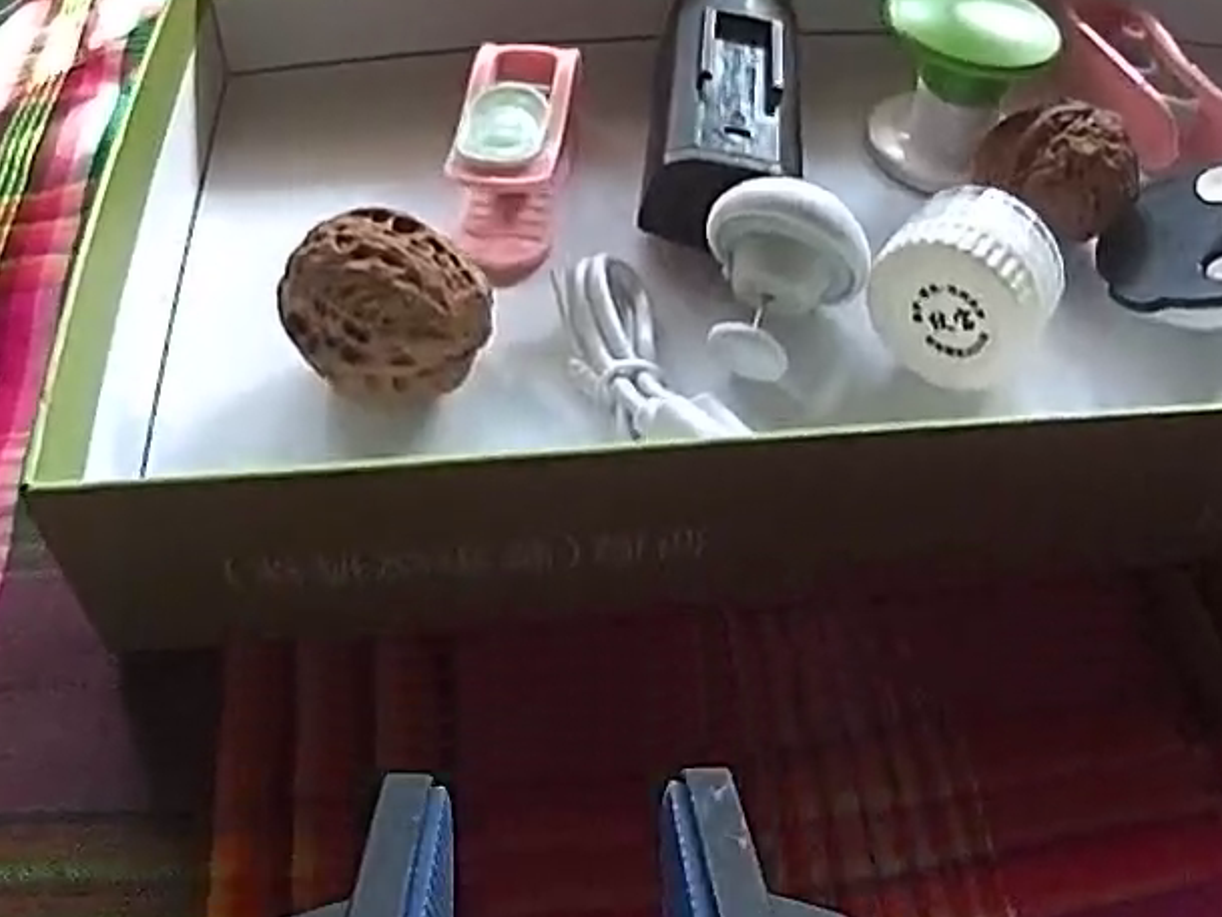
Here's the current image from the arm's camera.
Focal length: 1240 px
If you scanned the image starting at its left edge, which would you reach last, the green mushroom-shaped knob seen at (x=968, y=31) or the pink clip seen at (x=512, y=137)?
the green mushroom-shaped knob
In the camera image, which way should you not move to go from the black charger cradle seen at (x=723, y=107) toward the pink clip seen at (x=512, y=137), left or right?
right
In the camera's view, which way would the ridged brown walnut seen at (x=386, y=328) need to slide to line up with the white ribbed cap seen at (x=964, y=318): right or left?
right
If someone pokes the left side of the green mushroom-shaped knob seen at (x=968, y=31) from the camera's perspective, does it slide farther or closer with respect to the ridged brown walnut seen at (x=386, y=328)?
farther
